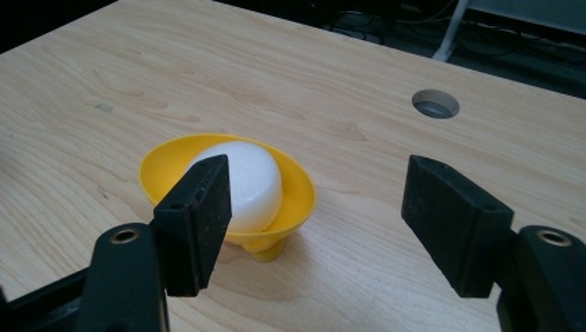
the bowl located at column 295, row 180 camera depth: 207 mm.
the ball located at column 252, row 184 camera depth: 186 mm.
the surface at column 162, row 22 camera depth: 461 mm.
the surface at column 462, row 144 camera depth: 290 mm.
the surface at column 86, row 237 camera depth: 238 mm.
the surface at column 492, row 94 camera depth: 335 mm.
